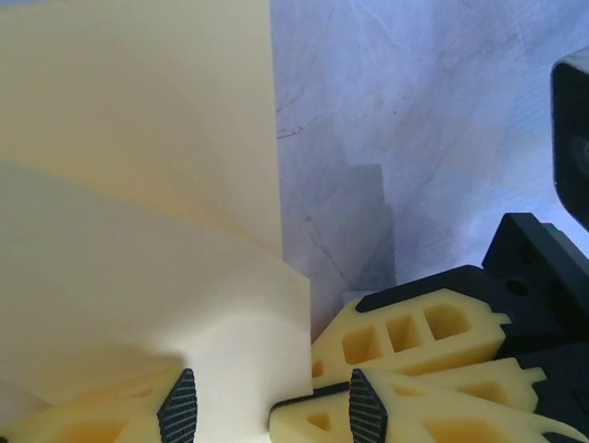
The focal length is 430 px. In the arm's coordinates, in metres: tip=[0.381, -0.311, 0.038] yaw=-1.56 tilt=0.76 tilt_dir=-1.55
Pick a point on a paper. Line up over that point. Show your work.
Paper: at (134, 94)
Where the gripper would land: (236, 361)
Offset right in the picture ≈ -0.015 m
Offset up in the picture ≈ 0.061 m
Picture right, in the arm's axes = (cos(yaw), sin(yaw)) = (cos(-1.56), sin(-1.56)) = (0.011, -1.000)
Picture up, in the arm's axes = (-sin(yaw), cos(yaw)) = (1.000, 0.011)
Move = offset right × picture right + offset up × picture up = -0.015 × (0.011, -1.000) + 0.061 × (1.000, 0.011) = (0.061, 0.016) m
Target = tip + move = (0.381, -0.311) + (0.061, 0.016) = (0.442, -0.295) m
Distance to move = √(0.061² + 0.016²) = 0.063 m
Lined up to begin with (within 0.02 m)? 0.063 ≥ 0.02, so no
